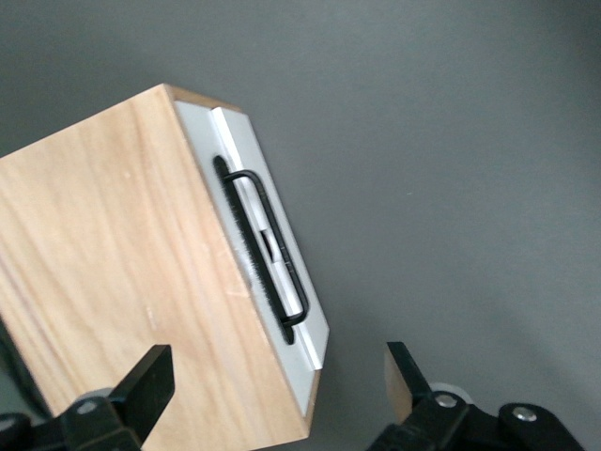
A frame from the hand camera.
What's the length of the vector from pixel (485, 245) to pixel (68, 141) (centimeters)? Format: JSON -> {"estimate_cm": 49.2}
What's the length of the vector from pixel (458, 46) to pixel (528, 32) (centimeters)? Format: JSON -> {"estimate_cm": 7.9}
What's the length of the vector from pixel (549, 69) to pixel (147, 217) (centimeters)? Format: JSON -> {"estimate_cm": 48.3}
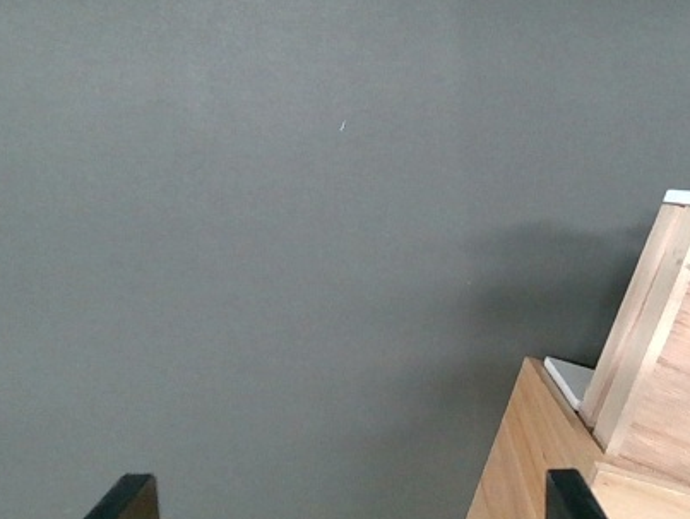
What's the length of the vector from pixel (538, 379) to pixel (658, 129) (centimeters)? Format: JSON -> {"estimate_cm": 23.0}
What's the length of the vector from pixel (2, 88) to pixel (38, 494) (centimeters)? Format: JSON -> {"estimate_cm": 36.1}
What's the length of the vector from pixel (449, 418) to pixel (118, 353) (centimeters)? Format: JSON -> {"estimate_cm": 29.7}
